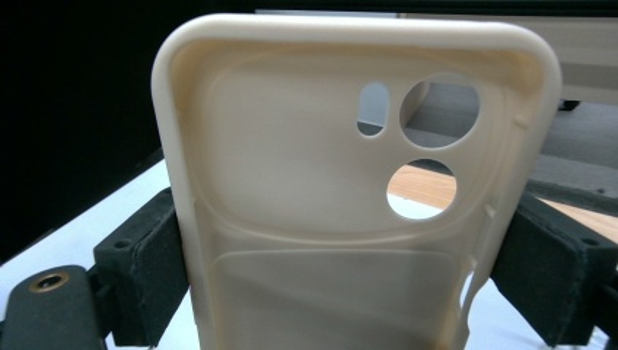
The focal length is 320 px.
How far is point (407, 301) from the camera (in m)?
0.091
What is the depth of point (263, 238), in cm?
8.5
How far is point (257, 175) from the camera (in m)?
0.079
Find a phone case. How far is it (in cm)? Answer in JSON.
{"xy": [349, 219], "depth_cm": 8.2}
